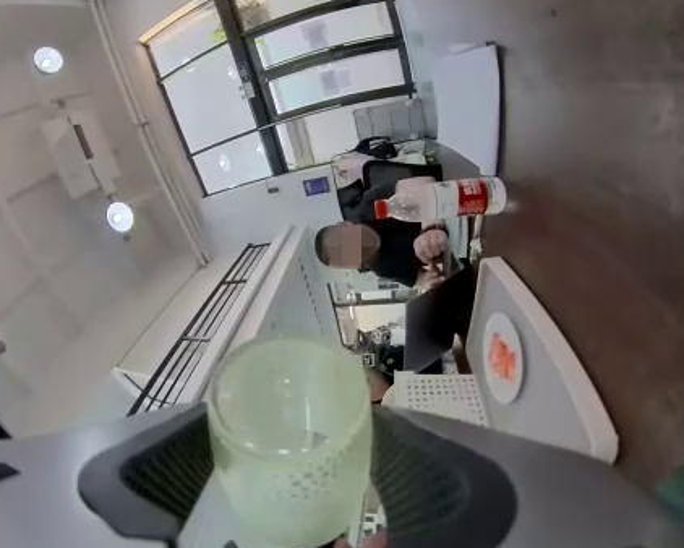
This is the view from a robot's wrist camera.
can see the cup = true
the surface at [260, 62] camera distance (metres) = 3.08
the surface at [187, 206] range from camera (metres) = 4.17
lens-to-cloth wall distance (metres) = not visible
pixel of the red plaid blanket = not in this picture
